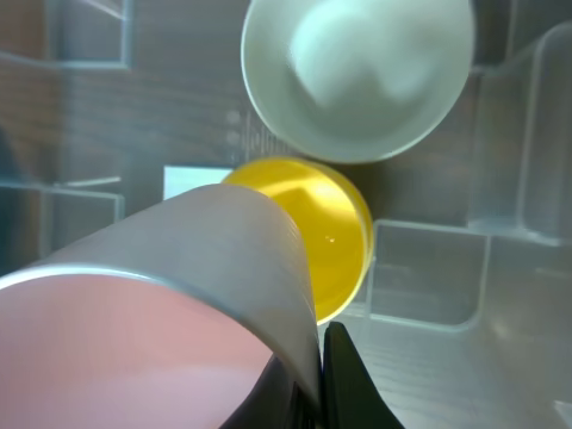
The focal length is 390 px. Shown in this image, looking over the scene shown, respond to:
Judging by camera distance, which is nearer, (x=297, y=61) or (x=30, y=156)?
(x=297, y=61)

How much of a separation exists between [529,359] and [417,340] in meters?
0.072

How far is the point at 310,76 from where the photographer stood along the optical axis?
259mm

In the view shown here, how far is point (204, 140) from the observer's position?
29.7 cm

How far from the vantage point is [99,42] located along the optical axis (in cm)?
31.8

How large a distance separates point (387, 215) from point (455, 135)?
69 mm

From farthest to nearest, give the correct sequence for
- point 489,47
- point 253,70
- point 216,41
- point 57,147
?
point 57,147, point 216,41, point 489,47, point 253,70

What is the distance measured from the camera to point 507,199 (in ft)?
0.792

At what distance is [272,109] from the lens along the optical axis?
221mm

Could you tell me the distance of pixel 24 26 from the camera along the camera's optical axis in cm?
33.9

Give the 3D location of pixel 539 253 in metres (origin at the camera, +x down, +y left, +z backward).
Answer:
(0.025, -0.164, -0.238)

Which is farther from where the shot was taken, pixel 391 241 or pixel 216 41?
pixel 216 41

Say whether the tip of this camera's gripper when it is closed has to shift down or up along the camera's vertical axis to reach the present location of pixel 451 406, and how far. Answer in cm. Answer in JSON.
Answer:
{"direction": "down", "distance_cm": 9.9}

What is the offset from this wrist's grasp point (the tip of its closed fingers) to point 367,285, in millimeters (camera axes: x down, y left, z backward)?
(16, -52, -176)

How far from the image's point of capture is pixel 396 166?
0.260 m

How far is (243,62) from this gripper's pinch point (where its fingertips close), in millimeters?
167

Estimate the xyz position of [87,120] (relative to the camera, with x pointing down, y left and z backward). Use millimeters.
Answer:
(-77, 162, -327)

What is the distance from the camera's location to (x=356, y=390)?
6.4 cm

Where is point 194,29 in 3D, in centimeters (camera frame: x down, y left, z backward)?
(-13.8, 6.7, -29.0)

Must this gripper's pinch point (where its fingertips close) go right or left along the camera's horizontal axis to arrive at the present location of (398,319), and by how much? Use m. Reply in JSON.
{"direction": "right", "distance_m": 0.073}

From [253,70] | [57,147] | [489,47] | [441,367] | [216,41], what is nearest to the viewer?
[253,70]

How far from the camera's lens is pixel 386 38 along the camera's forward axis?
0.247 meters

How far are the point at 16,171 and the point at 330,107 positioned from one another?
284mm

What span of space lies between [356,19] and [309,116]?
0.072 m

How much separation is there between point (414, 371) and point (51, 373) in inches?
8.95

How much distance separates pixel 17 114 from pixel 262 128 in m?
0.227

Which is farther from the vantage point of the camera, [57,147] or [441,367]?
[57,147]
